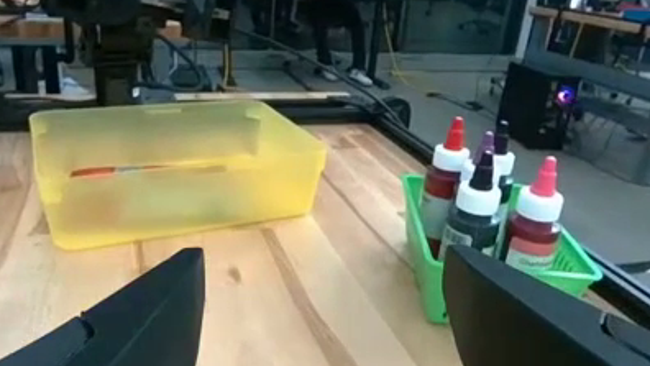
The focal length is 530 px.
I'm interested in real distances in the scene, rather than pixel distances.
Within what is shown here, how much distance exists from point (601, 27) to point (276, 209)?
11.293ft

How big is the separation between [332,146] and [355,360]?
0.41 m

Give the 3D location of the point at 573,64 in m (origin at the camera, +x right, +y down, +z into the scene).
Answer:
(1.568, -0.749, 3.484)

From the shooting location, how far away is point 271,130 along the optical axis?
606 mm

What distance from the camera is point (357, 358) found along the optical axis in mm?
338

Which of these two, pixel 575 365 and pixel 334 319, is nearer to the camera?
pixel 575 365

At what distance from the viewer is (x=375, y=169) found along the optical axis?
2.122 feet

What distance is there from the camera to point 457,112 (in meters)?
4.09

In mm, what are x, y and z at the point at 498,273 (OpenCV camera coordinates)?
(29, 15, 92)

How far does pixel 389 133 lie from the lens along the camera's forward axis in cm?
77.0

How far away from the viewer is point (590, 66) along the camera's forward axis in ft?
11.17

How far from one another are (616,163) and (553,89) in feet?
1.89

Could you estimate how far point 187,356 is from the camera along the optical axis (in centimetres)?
9.0

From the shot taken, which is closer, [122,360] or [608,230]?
[122,360]

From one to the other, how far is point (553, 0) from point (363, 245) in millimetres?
3827

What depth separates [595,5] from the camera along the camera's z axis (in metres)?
3.65

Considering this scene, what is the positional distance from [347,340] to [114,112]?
367 mm

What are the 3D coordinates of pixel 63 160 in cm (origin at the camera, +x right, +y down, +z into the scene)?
(-27.9, -2.4, 54.7)

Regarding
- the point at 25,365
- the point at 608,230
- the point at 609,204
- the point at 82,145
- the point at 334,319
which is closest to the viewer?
the point at 25,365

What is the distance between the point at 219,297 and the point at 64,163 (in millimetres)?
283

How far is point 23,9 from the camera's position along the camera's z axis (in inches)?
61.50

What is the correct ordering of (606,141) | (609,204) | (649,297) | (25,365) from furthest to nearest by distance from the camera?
(606,141)
(609,204)
(649,297)
(25,365)

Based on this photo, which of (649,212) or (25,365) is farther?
(649,212)
